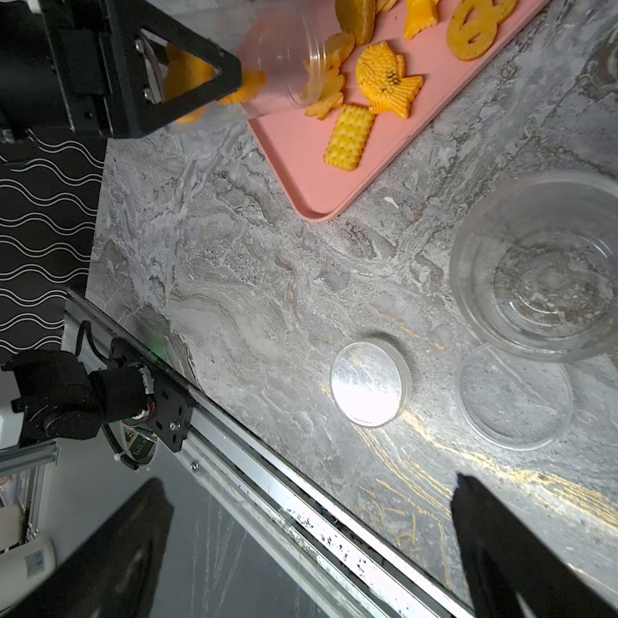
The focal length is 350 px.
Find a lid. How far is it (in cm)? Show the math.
Location: (515, 393)
Edge pixels: (501, 446), (524, 359)
Size in pixels = √((524 - 501)² + (446 - 359)²) = 90 px
Physical size ≈ 5.6 cm
Depth = focal length · physical size / size in pixels = 350 · 5.6 / 90 = 21.8 cm
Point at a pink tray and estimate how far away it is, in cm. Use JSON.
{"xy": [292, 136], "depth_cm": 33.2}
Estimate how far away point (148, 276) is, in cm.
48.7
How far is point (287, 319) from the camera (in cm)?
33.9
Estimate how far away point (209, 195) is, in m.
0.409
